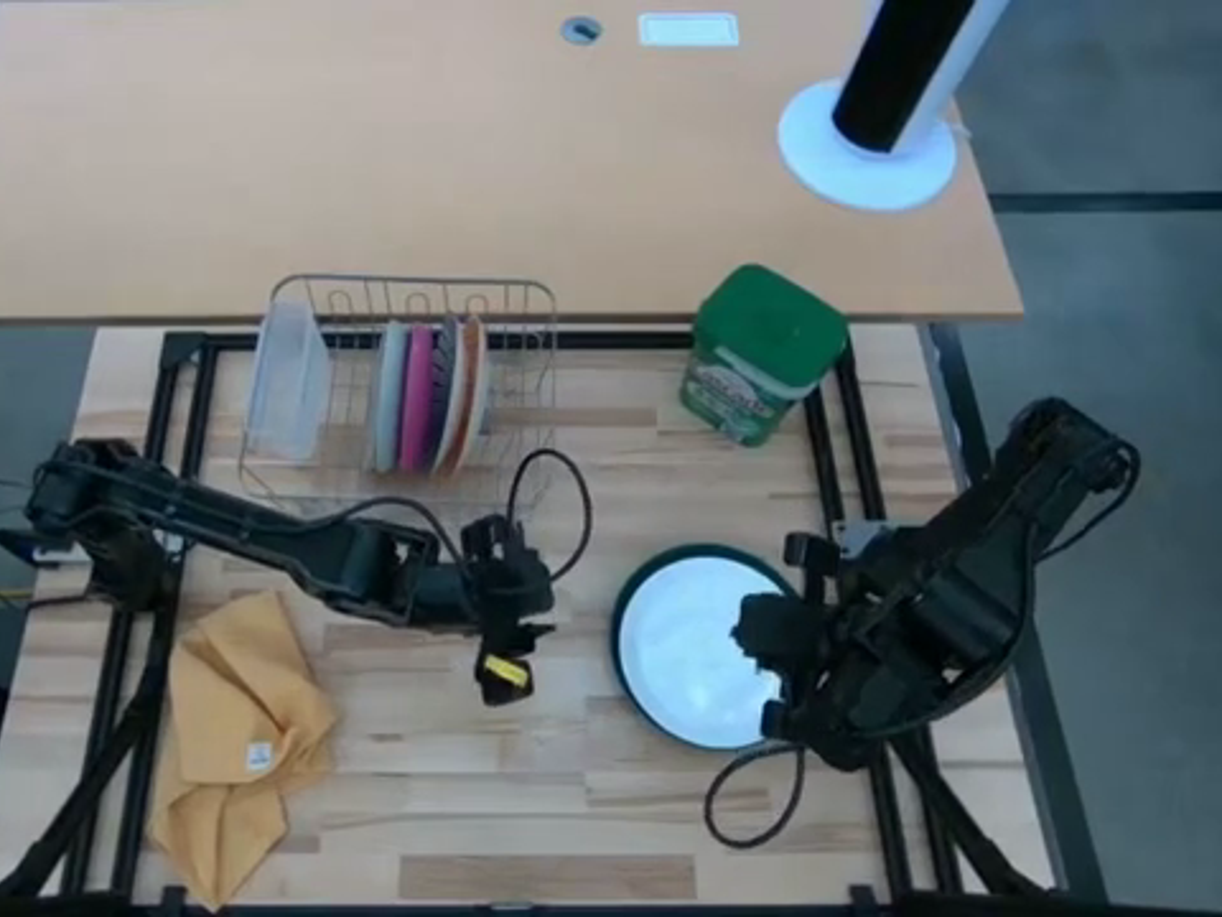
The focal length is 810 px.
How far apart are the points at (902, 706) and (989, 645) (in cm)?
7.5
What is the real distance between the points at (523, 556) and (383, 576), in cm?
13.6
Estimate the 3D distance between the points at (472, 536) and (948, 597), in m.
0.430
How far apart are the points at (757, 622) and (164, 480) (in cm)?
49.1
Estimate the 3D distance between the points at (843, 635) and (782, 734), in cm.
10.1
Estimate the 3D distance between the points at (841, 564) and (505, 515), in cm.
31.4
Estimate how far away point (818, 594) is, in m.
0.714
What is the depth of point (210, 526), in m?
0.647
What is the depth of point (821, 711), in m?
0.580
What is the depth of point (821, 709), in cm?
57.8
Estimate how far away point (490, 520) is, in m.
0.809
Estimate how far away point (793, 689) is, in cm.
69.7
